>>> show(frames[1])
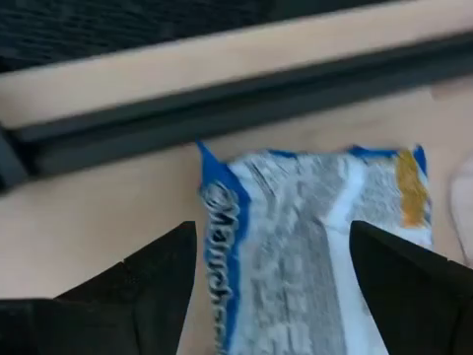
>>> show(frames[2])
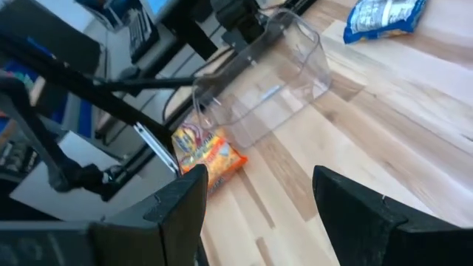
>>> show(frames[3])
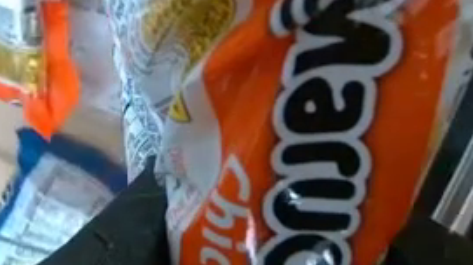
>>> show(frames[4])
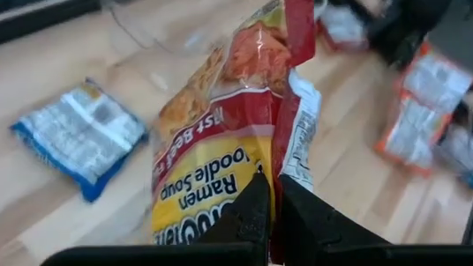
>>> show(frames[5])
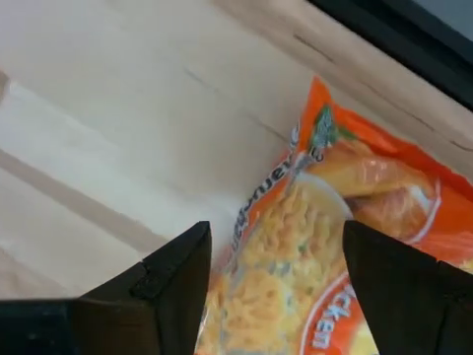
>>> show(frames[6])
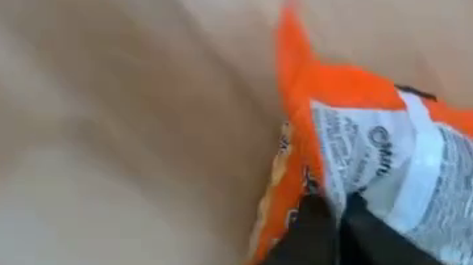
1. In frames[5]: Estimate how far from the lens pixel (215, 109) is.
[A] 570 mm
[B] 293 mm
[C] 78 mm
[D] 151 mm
D
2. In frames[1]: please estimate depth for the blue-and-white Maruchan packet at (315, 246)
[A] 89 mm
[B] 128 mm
B
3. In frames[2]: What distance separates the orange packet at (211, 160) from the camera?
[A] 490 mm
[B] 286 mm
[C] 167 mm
A
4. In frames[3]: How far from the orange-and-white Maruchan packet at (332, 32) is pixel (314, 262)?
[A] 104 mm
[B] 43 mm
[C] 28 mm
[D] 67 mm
C
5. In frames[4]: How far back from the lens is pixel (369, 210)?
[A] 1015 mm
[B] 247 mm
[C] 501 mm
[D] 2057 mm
C
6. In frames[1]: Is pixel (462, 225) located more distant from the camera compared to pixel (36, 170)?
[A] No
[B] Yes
B
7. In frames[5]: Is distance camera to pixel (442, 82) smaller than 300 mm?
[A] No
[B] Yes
B
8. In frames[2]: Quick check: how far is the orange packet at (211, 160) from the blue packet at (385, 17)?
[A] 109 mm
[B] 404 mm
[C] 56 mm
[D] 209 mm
B
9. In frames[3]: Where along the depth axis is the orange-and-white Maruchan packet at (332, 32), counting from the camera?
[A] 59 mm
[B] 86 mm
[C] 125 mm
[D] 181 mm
A
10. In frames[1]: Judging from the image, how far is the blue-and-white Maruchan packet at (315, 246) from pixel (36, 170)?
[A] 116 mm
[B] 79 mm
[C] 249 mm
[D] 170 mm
A
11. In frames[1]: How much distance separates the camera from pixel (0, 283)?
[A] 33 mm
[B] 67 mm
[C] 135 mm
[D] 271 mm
C
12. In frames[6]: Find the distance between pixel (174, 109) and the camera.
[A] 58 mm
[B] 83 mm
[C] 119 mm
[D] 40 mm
C
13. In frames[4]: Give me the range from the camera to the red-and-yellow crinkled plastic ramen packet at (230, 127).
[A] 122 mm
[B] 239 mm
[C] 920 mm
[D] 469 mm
A
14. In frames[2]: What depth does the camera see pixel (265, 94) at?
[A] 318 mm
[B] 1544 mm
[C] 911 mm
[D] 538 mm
D
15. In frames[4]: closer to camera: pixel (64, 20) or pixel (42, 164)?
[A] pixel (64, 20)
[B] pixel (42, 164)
B
